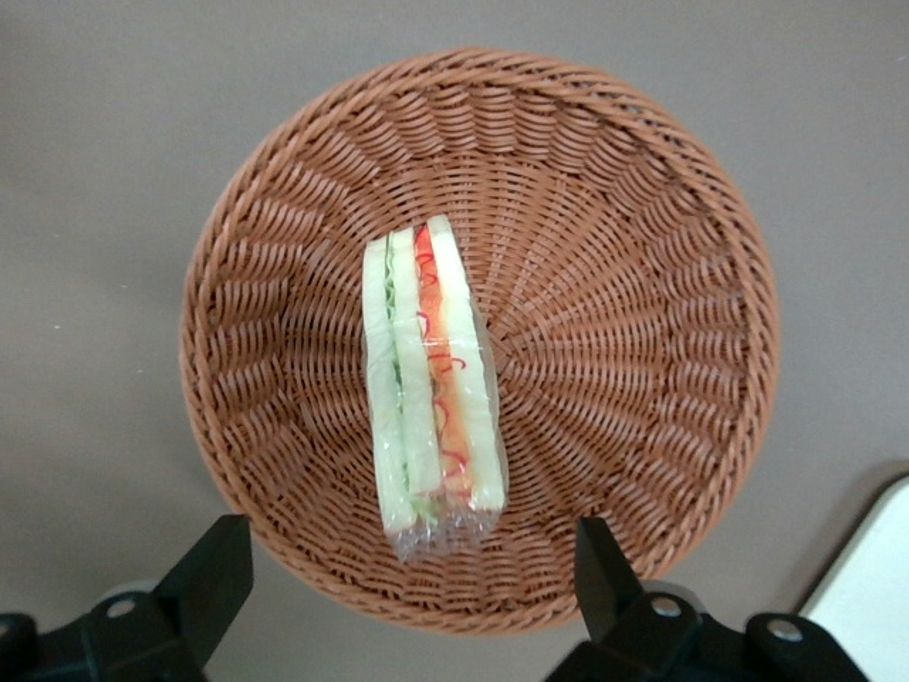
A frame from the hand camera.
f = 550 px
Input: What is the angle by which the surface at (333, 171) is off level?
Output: about 62°
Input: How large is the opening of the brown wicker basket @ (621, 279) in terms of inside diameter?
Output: about 27 centimetres
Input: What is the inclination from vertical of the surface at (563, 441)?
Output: about 85°
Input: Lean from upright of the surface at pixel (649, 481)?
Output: about 27°
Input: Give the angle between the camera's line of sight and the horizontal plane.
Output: about 80°
